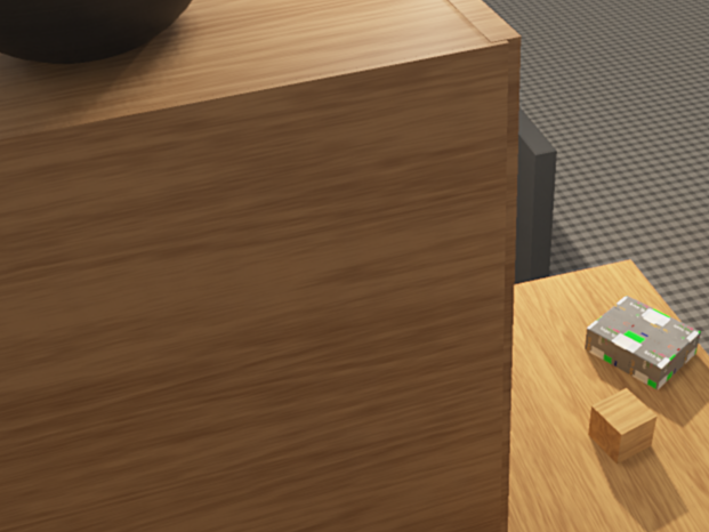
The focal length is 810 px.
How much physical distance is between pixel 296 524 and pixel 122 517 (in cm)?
12.8

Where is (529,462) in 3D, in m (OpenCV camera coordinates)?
(0.166, 0.188, 0.756)

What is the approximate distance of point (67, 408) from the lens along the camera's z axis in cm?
48.8

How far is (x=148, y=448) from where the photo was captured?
0.523 m

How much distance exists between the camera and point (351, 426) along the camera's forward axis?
557 mm

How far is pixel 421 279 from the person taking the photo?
0.495 metres

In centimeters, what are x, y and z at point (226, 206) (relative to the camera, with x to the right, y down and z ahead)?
(-6.8, -3.2, 43.4)

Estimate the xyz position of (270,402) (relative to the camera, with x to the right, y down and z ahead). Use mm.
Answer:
(-55, 89, 525)

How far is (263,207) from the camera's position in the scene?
1.442 ft

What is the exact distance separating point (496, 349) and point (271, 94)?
0.805 feet

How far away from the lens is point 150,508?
1.826 feet

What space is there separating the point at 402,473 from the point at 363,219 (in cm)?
23.2

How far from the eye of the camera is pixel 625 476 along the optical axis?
0.732m

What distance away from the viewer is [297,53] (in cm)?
43.3

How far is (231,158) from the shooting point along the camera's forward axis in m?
0.418
